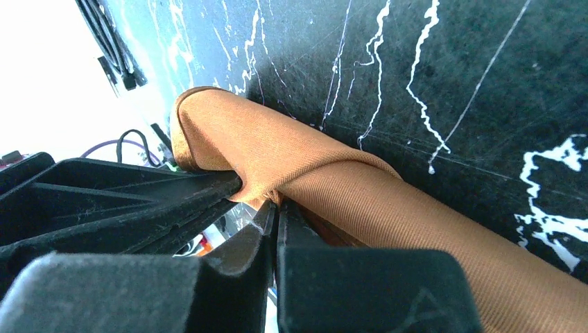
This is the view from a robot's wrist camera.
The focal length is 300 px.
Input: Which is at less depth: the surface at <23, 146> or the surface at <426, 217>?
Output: surface at <426, 217>
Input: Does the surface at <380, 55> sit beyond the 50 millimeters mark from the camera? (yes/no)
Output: yes
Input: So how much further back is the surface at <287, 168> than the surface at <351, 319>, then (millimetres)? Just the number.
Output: 76
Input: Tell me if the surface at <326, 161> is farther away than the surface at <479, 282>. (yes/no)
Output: yes
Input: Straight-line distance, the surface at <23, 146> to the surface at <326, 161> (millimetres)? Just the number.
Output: 666
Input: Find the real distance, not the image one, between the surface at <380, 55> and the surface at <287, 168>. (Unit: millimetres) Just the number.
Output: 47
